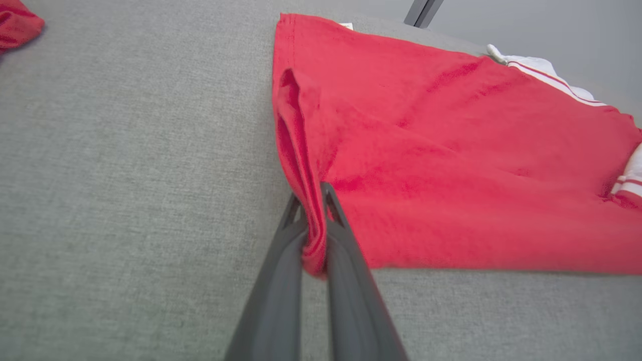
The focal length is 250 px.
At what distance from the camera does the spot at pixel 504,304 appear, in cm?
14.3cm.
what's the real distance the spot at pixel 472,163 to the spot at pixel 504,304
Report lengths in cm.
9.3cm.
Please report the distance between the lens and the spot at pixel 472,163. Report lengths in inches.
7.0in.
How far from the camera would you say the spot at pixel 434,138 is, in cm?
19.1cm.
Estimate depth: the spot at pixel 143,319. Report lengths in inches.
4.3in.
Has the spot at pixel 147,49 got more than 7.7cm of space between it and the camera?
Yes.
